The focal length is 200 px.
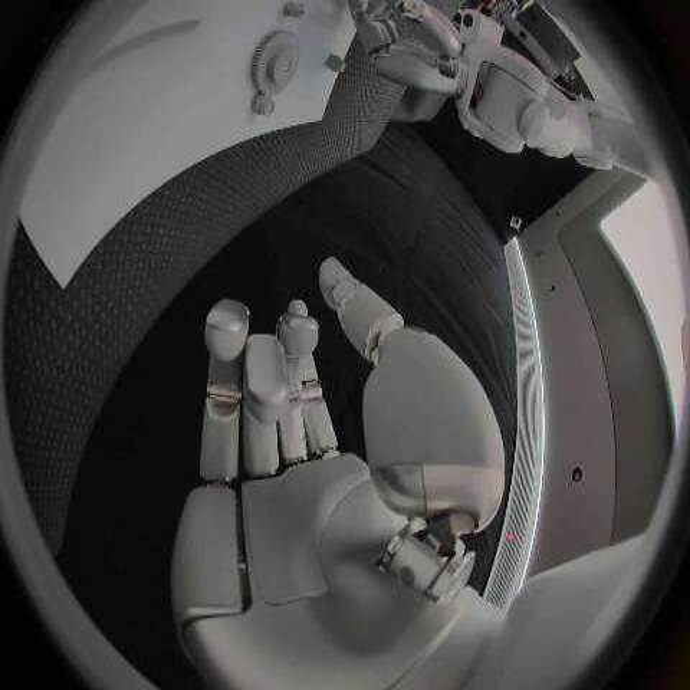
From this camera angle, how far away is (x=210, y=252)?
0.831 feet

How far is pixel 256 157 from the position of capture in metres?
0.207

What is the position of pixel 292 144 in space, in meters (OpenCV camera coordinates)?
(-0.078, -0.268, 0.252)

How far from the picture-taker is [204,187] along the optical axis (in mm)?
165

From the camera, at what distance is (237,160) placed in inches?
7.17

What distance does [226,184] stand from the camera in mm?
194

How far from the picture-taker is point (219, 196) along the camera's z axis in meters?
0.196

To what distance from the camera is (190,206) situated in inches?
6.41

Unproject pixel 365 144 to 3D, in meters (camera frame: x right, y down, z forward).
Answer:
(0.090, -0.549, 0.524)

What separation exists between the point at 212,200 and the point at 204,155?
0.196 ft

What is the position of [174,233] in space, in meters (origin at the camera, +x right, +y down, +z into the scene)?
(-0.192, -0.105, 0.164)

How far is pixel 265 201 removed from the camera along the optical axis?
30.7cm

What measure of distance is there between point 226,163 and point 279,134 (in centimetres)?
9.4

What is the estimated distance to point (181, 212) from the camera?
0.510 feet

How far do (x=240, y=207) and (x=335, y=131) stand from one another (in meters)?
0.259
